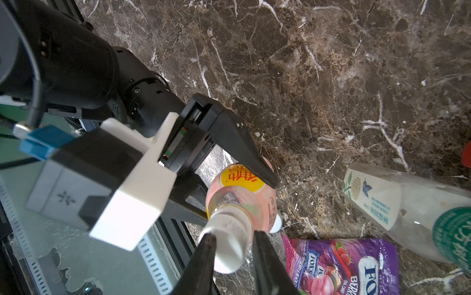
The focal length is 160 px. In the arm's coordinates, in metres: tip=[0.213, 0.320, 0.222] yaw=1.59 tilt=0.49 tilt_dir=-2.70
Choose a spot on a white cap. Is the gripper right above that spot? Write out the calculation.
White cap: pixel (229, 247)
Spot straight below the gripper: (236, 240)
Gap right in the image: about -0.004 m
Gap up in the image: about -0.004 m
Image right, in the arm's axes = (cos(yaw), sin(yaw)) = (cos(1.59), sin(1.59)) = (-0.019, 1.000)
Image up, in the arm's axes = (-sin(yaw), cos(yaw)) = (-1.000, -0.019)
Move = gap right * image right + gap up * image up = -0.004 * (-0.019, 1.000) + (-0.004) * (-1.000, -0.019) = (0.004, -0.004) m
Target = tip + move = (0.213, 0.320) + (0.004, -0.004) = (0.217, 0.316) m
Length of the move = sqrt(0.004^2 + (-0.004)^2) = 0.006 m
Lined up (within 0.02 m)? 0.006 < 0.02, so yes
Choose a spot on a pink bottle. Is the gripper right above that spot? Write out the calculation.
Pink bottle: pixel (239, 204)
Spot straight below the gripper: (236, 240)
Gap right in the image: about -0.004 m
Gap up in the image: about 0.009 m
Image right, in the arm's axes = (cos(yaw), sin(yaw)) = (cos(1.59), sin(1.59)) = (-0.019, 1.000)
Image up, in the arm's axes = (-sin(yaw), cos(yaw)) = (-1.000, -0.019)
Move = gap right * image right + gap up * image up = -0.004 * (-0.019, 1.000) + 0.009 * (-1.000, -0.019) = (-0.009, -0.004) m
Target = tip + move = (0.213, 0.320) + (-0.009, -0.004) = (0.204, 0.316) m
Length of the move = sqrt((-0.009)^2 + (-0.004)^2) = 0.010 m
Lined up (within 0.02 m)? 0.010 < 0.02, so yes
